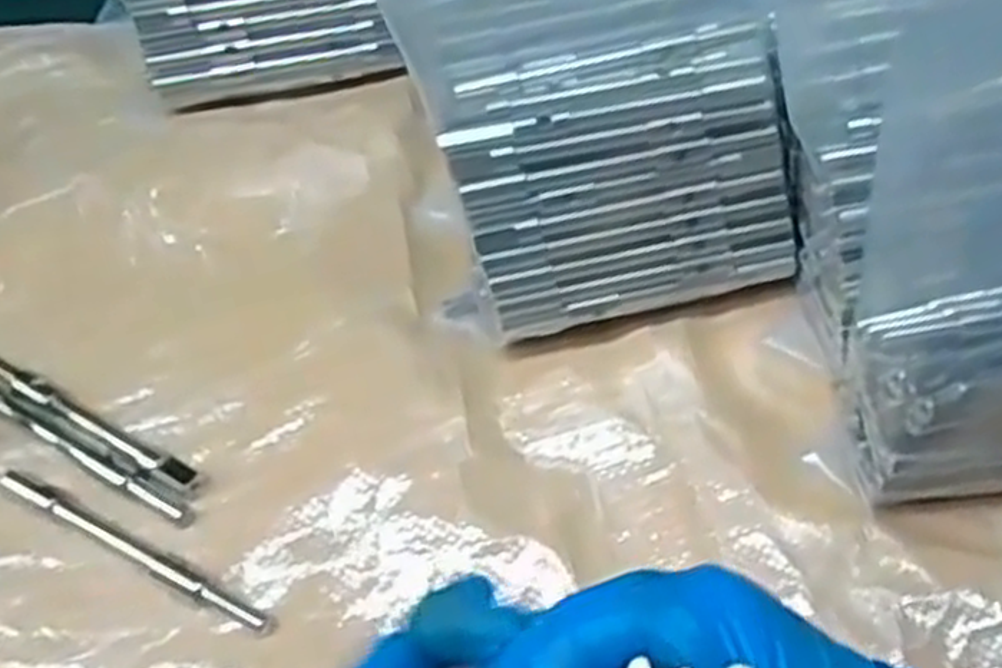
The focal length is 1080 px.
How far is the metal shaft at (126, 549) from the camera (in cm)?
36.1
